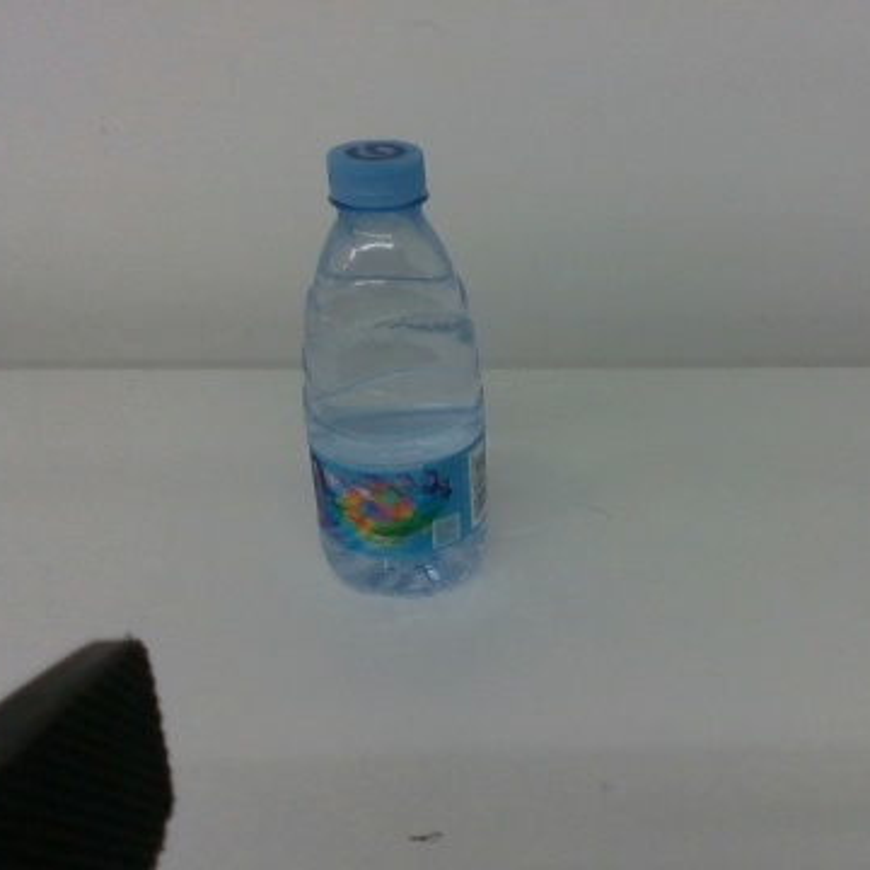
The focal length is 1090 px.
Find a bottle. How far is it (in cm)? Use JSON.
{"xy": [390, 354], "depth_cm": 36.2}
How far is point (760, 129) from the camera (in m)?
0.58
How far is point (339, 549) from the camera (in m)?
0.40
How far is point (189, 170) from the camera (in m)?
0.59
